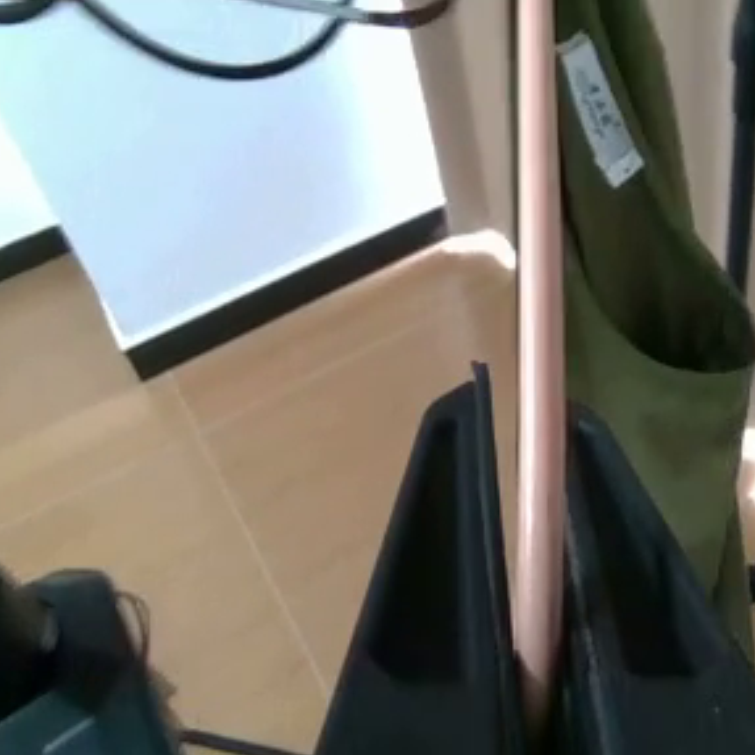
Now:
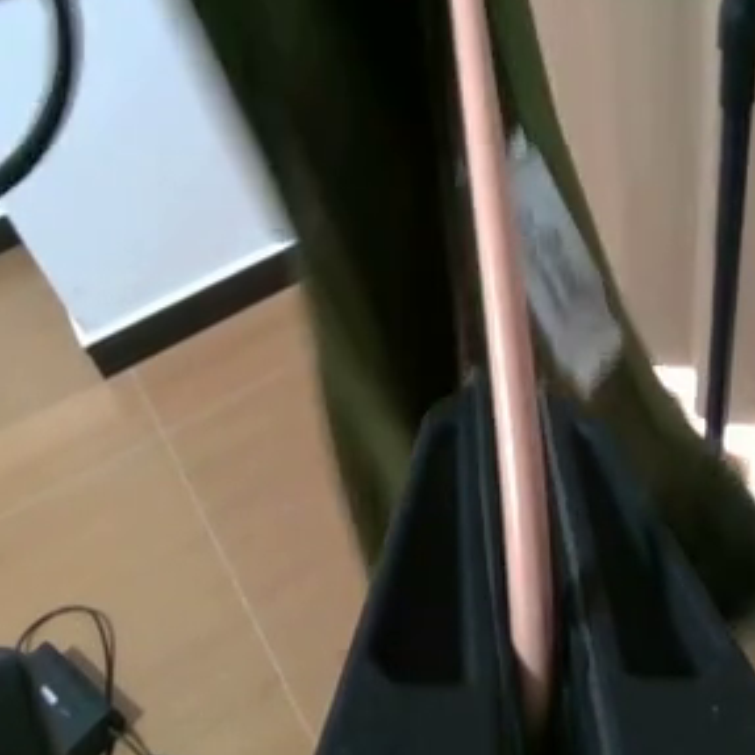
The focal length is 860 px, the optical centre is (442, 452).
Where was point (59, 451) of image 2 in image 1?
[98, 447]
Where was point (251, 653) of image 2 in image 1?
[281, 637]
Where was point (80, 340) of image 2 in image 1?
[119, 344]
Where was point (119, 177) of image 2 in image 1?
[164, 189]
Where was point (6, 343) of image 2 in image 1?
[49, 346]
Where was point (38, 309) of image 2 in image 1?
[80, 315]
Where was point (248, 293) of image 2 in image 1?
[282, 303]
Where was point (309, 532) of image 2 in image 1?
[337, 526]
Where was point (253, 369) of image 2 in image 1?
[286, 373]
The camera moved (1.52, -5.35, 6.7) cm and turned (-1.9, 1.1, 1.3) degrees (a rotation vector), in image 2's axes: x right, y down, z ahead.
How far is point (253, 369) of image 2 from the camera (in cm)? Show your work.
Match in image 1: (286, 373)
Lens distortion: small
With the camera's turn undone = (286, 373) rotated by (1.9, -1.1, -1.3) degrees = (266, 348)
Parallax in y = 348 - 369 = -21 px
Pixels from centre = 348 - 452 = -104 px
Depth = (focal length × move down - pixels from centre × move ahead) / parallax = (860 × (-5.35) - (-104) × 6.7) / (-21) = (-4601 - (-696.8)) / (-21) = -3904.2 / (-21) = 185.9 cm
